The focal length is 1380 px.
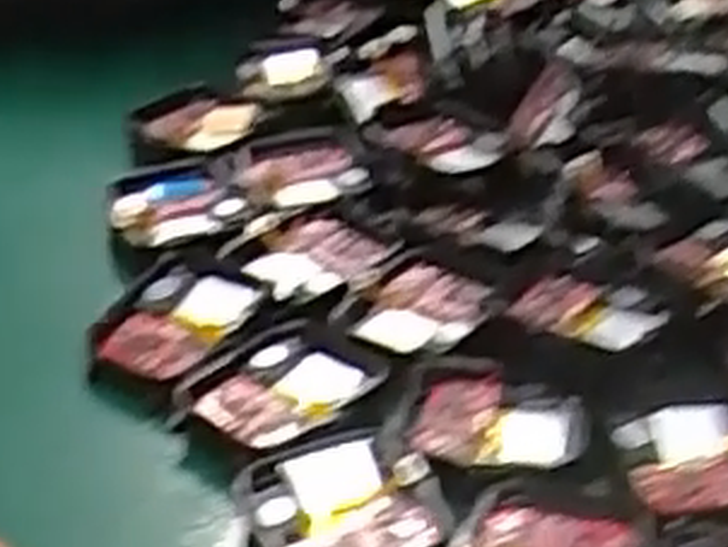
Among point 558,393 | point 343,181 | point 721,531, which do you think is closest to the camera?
point 721,531

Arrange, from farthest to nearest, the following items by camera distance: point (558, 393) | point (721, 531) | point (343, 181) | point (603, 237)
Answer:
1. point (343, 181)
2. point (603, 237)
3. point (558, 393)
4. point (721, 531)

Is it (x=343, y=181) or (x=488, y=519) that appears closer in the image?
(x=488, y=519)

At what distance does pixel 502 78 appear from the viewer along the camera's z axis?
0.43 metres

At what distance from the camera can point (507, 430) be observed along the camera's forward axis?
313mm

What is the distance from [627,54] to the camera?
43.2cm

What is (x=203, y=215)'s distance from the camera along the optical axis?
397 mm

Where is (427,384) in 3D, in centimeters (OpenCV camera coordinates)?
(1.5, 2.6, 32.6)

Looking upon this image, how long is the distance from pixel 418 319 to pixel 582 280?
0.140 feet

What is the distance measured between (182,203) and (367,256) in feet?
0.20

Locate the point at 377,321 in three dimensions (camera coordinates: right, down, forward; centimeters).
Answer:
(0.3, 1.2, 35.1)

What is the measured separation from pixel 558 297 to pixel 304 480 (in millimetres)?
85

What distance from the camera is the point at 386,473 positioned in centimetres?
30.0

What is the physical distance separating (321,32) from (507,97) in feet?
0.34

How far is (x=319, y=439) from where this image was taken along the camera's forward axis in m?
0.31

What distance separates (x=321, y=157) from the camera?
425 millimetres

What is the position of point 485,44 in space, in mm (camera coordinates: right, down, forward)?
(39, -72, 440)

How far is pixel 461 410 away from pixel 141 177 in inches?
5.58

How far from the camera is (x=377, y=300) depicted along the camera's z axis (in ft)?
1.18

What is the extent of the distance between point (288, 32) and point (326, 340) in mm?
192

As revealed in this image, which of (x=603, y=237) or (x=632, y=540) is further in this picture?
(x=603, y=237)

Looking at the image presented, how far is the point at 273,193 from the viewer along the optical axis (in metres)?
0.41

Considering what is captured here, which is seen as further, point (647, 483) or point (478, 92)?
point (478, 92)
